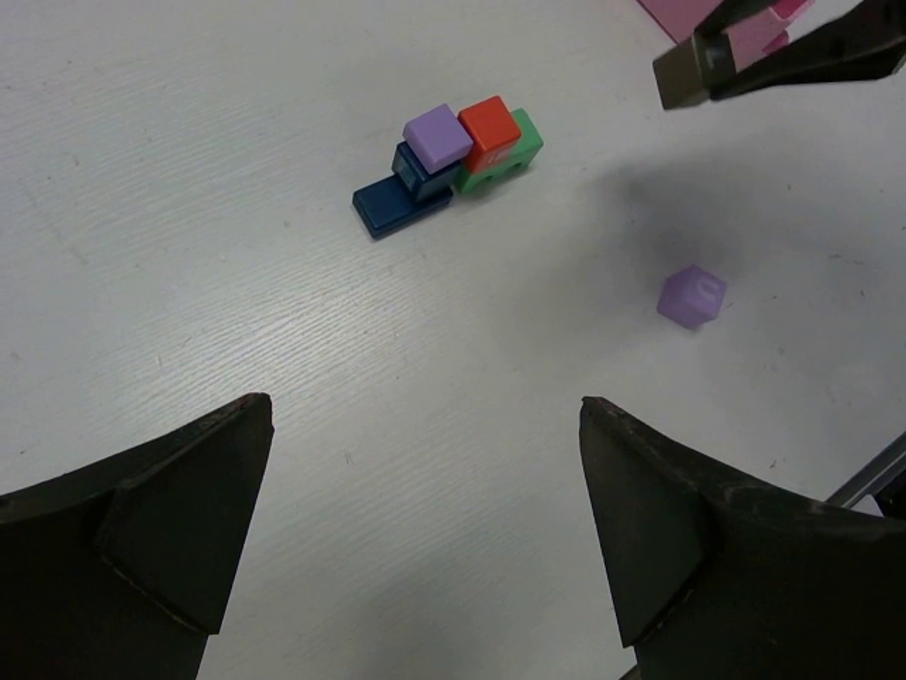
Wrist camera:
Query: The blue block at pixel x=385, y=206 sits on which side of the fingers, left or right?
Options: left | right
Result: left
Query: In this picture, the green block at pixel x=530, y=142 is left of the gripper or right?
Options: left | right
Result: right
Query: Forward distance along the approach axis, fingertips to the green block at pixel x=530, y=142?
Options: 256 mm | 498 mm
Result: 256 mm
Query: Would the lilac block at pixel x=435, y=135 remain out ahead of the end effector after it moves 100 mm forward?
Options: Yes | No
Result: Yes
